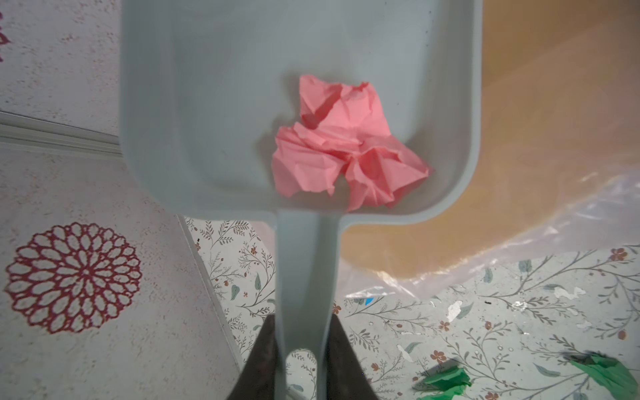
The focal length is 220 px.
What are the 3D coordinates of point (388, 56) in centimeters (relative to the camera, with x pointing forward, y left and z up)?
(9.9, -3.9, 5.9)

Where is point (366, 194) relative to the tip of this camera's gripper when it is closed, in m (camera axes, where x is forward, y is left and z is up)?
(0.002, -0.029, 0.053)

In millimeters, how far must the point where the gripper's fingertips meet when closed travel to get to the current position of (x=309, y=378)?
413

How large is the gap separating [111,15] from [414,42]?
1.379 feet

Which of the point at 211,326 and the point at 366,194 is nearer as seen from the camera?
the point at 366,194

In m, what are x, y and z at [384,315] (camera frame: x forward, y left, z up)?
(0.366, -0.137, -0.178)

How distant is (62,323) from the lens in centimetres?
32.6

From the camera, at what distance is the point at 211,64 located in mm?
91

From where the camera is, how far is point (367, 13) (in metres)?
0.097

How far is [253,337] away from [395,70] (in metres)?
0.496

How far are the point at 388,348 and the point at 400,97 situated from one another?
39.1 cm

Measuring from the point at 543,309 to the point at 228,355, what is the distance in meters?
0.555

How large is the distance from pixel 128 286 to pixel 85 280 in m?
0.065

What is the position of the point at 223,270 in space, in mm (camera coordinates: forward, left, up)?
(477, 164, -141)

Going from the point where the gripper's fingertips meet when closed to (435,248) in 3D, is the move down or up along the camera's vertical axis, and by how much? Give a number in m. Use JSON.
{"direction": "up", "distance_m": 0.029}

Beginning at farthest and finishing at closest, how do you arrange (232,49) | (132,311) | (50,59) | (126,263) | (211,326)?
(211,326) → (126,263) → (132,311) → (50,59) → (232,49)

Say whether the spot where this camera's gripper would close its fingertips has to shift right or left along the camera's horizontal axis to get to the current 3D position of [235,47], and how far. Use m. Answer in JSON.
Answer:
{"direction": "left", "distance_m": 0.026}

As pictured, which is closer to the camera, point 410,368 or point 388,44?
point 388,44

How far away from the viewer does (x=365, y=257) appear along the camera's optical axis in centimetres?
11.8

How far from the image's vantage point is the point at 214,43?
9.0 cm

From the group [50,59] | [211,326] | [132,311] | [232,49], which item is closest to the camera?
[232,49]

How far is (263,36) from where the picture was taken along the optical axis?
9.3 cm

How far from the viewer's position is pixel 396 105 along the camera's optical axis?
100 mm

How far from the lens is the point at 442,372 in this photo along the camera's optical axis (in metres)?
0.338

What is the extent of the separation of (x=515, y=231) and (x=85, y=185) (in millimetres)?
611

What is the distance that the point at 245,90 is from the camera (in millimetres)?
93

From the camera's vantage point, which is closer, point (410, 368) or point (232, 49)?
point (232, 49)
